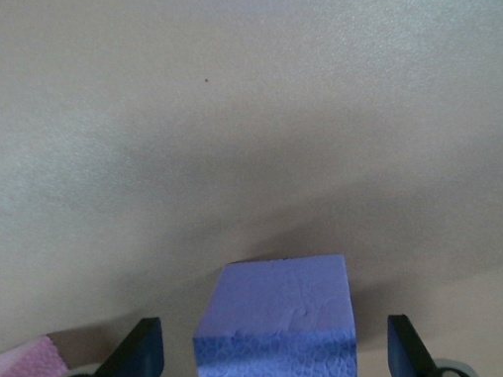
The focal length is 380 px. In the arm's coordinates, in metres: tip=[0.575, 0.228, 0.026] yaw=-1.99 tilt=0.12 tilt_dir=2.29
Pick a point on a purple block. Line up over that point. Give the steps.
Purple block: pixel (277, 333)
Where the gripper would land: (276, 321)
Error right in the picture ≈ 0.004 m
Error up in the picture ≈ 0.015 m, ignoring height (the point only appears below the landing spot because of the viewpoint)
Picture right, in the arm's axes = (cos(yaw), sin(yaw)) = (cos(-1.99), sin(-1.99)) = (-0.407, -0.913)
Picture up, in the arm's axes = (-sin(yaw), cos(yaw)) = (0.913, -0.407)
Move = error right * picture right + error up * picture up = 0.004 * (-0.407, -0.913) + 0.015 * (0.913, -0.407) = (0.012, -0.010) m
New position = tip + move = (0.575, 0.228) + (0.012, -0.010) = (0.587, 0.218) m
Distance to move = sqrt(0.012^2 + (-0.010)^2) = 0.016 m
Lined up before the move (within 0.02 m)? 0.016 < 0.02, so yes
